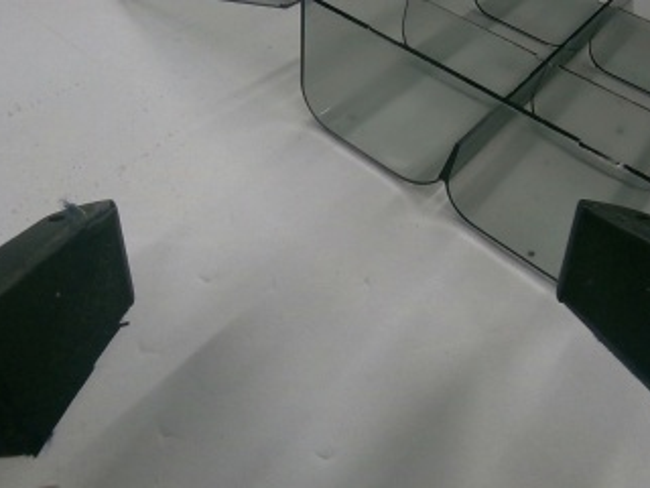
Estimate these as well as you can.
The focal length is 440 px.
(1) How much further from the camera does point column 33, row 21 appear to be than point column 198, row 147?
[A] 24cm
[B] 12cm
[C] 3cm
[D] 6cm
Solution: [C] 3cm
(2) Please tell me the depth of point column 200, row 167 as seen from the camera.
[A] 42cm
[B] 14cm
[C] 24cm
[D] 72cm
Solution: [B] 14cm
(3) Find the distance between point column 84, row 214 and the camera.
[A] 28cm
[B] 6cm
[C] 13cm
Solution: [B] 6cm
(4) Which sits further from the lens, point column 187, row 55 or point column 476, row 234?
[A] point column 476, row 234
[B] point column 187, row 55
Solution: [B] point column 187, row 55
